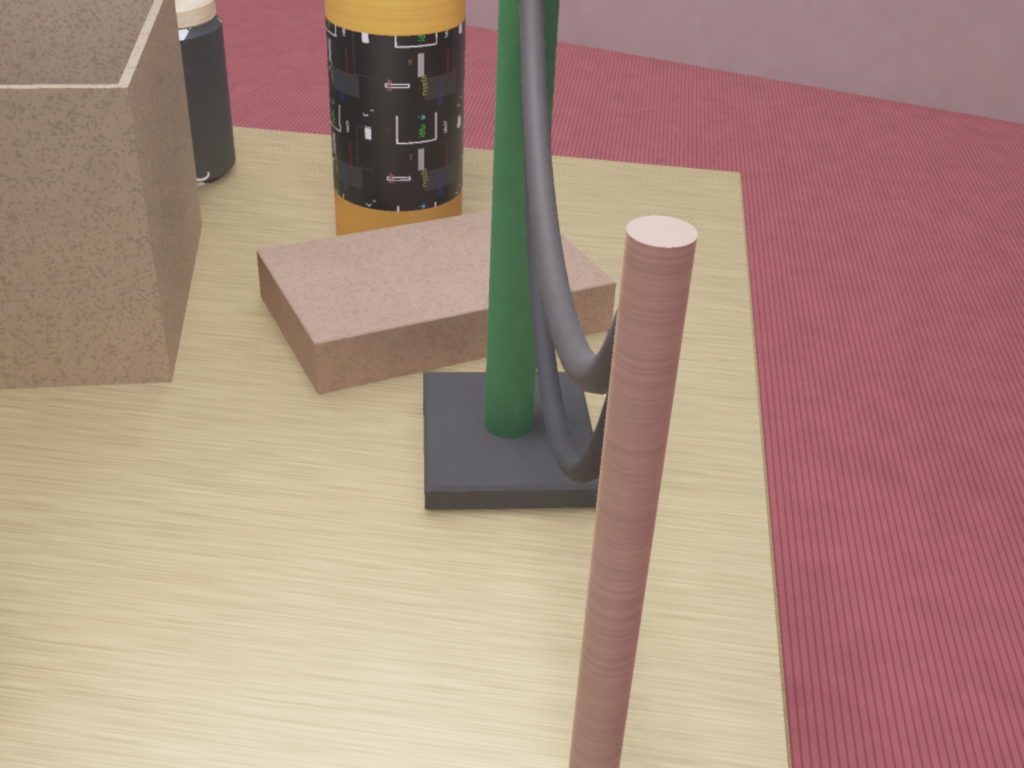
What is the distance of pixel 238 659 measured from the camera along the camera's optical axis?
472 mm

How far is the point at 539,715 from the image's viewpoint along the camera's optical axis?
1.490 ft

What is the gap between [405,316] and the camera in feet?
2.105

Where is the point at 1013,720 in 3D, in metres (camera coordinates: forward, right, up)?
(1.444, 0.638, -0.428)

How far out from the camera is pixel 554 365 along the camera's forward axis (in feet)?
1.351

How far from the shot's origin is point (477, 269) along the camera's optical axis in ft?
2.270

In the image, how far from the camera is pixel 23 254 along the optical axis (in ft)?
1.915

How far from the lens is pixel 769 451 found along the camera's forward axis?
1.899 m

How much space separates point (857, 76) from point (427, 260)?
3017mm

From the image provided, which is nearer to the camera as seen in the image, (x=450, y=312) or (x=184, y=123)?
(x=450, y=312)

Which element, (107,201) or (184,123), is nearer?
(107,201)

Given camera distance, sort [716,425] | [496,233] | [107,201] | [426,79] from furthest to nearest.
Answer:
1. [426,79]
2. [716,425]
3. [107,201]
4. [496,233]

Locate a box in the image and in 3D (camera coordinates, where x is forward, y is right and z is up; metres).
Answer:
[400, 299], at (0.657, -0.065, 0.049)

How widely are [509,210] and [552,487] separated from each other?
137 mm

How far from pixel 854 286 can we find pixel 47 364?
80.15 inches

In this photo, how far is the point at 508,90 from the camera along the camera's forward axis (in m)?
0.482

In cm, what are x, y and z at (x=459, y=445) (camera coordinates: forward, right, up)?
(57.6, -2.7, -3.1)

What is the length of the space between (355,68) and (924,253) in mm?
2110
